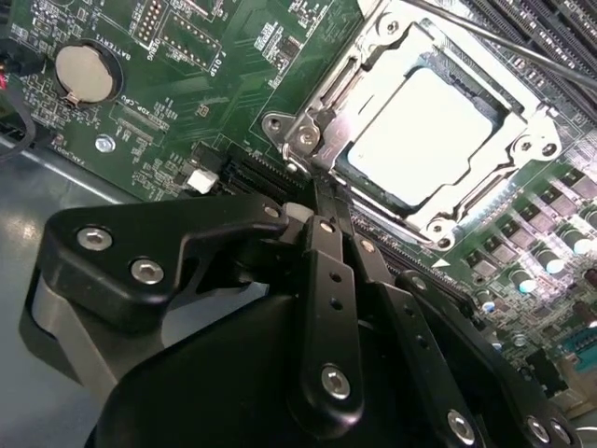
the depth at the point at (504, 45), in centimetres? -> 12.5
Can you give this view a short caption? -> A robotic hand reaches over a computer circuit board.
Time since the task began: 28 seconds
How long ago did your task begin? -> The task began 28 seconds ago.
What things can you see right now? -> I can see a motherboard, a processor in its metal frame, a round coin battery, memory slots and robotic fingers with screws.
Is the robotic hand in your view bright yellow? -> No, the robotic hand is black.
